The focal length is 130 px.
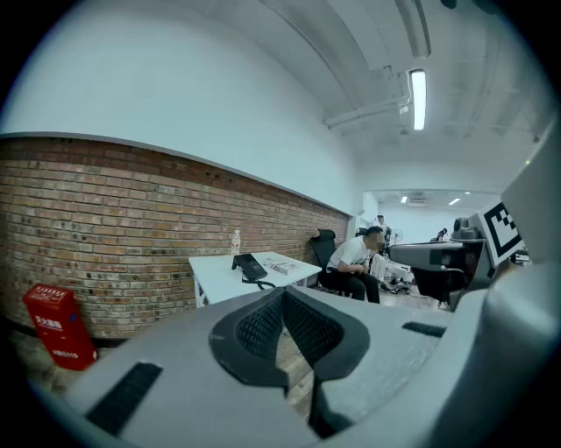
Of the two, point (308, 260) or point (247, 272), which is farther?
point (308, 260)

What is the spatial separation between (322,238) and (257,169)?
1.29 meters

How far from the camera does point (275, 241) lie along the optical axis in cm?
144.6

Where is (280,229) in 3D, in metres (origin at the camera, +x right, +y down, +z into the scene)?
(-0.020, 0.068, 1.478)

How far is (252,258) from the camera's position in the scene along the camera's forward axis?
0.79m

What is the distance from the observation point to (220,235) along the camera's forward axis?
1.01 metres

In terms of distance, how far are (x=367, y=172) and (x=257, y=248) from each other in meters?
3.30

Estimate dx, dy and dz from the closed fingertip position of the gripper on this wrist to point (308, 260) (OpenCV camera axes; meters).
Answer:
(0.404, 0.505, 1.845)

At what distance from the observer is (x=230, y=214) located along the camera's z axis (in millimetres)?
1060

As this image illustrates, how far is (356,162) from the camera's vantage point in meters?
3.09

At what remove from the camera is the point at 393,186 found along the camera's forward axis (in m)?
2.52

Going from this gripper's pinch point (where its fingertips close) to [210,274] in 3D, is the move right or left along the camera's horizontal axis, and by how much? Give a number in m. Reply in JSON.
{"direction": "left", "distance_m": 0.404}

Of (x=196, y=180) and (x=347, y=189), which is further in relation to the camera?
(x=347, y=189)

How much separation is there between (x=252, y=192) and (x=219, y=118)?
2.210 feet

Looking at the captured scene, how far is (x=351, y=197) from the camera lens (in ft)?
9.25

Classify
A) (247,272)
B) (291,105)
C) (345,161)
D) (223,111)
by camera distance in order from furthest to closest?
(345,161), (291,105), (223,111), (247,272)

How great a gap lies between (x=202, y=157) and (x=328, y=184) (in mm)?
1747

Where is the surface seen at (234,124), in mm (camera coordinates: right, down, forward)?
(-361, -759, 846)

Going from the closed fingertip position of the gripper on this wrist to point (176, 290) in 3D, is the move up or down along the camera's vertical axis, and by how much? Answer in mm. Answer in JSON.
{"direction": "down", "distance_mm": 444}

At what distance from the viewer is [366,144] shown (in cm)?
258.2

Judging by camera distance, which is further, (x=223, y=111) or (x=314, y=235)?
(x=314, y=235)

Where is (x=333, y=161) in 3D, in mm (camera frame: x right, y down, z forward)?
(890, -1076, 2084)

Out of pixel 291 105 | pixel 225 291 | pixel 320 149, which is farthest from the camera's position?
pixel 320 149

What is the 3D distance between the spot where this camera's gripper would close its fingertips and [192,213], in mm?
993

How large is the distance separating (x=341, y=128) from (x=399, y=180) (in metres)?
1.78

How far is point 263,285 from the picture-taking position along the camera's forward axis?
0.63 m

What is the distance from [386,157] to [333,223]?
2215 mm
